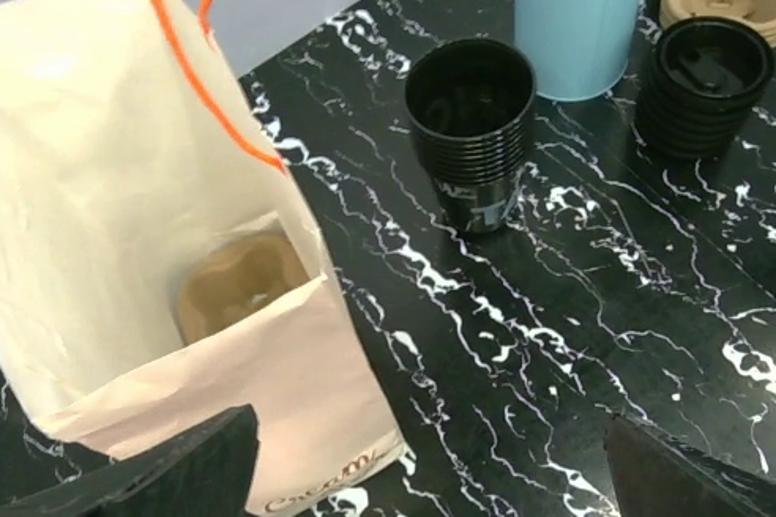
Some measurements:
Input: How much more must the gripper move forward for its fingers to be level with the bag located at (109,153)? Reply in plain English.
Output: For the fingertips to be even with the bag located at (109,153), the arm must advance 24.7 cm.
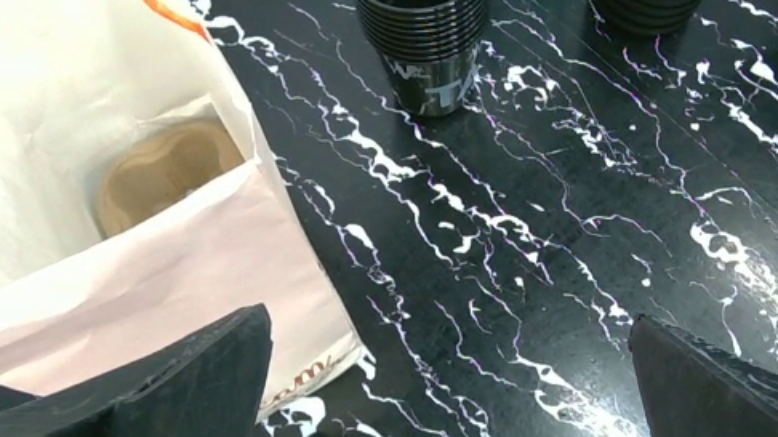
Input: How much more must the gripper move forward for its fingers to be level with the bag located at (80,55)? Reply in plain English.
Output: For the fingertips to be even with the bag located at (80,55), the arm must advance 23.8 cm.
